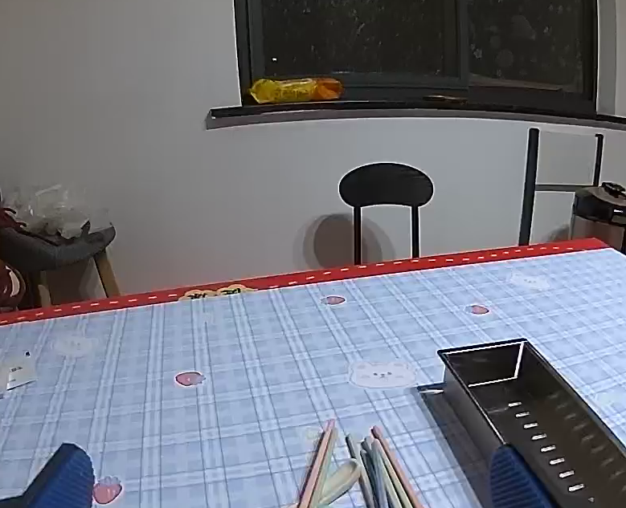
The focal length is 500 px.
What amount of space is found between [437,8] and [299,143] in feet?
2.26

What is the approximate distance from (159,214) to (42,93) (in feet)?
1.59

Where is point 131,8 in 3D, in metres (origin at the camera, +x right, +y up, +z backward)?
(-0.472, 0.673, -1.149)

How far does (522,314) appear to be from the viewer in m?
0.58

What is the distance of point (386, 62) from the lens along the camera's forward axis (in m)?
1.49

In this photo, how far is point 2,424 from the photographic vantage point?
394mm

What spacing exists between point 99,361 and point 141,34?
3.303ft

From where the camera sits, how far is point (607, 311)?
58.0cm

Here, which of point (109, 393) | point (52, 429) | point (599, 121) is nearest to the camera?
point (52, 429)

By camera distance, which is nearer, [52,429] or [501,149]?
[52,429]

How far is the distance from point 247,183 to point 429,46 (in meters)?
0.77

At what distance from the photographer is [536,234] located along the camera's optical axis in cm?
170.9

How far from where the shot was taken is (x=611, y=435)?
309 mm

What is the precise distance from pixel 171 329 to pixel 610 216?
134.2 centimetres

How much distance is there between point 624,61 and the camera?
157.8 cm

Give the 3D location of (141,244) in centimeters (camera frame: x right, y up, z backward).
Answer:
(-48.7, 3.4, -135.2)

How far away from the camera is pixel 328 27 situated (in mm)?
1409

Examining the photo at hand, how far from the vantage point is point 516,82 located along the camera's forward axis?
64.77 inches

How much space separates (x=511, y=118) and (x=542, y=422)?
1380 mm

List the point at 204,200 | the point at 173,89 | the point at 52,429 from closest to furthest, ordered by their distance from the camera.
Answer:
the point at 52,429 < the point at 173,89 < the point at 204,200

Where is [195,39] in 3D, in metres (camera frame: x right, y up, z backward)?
(-0.307, 0.587, -1.226)

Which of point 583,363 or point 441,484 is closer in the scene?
point 441,484

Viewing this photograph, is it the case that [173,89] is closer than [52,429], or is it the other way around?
[52,429]
